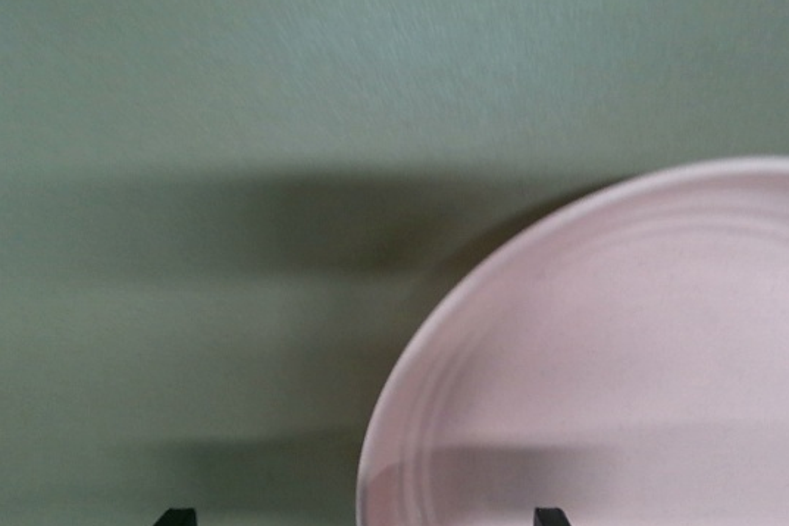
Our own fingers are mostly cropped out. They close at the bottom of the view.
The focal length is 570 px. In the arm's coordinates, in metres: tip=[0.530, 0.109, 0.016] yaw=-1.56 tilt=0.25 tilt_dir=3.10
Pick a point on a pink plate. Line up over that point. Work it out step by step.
Pink plate: pixel (648, 369)
Spot straight below the gripper: (367, 519)
Gap right in the image ≈ 0.085 m
Gap up in the image ≈ 0.037 m
Image right, in the arm's axes = (cos(yaw), sin(yaw)) = (cos(-1.56), sin(-1.56)) = (0.011, -1.000)
Image up, in the arm's axes = (-sin(yaw), cos(yaw)) = (1.000, 0.011)
Move = gap right · image right + gap up · image up = 0.085 · (0.011, -1.000) + 0.037 · (1.000, 0.011) = (0.038, -0.085) m
Goal = tip + move = (0.530, 0.109) + (0.038, -0.085) = (0.568, 0.024) m
Length of the move = √(0.038² + (-0.085)²) = 0.093 m
Lined up already (within 0.02 m)? 0.093 ≥ 0.02, so no
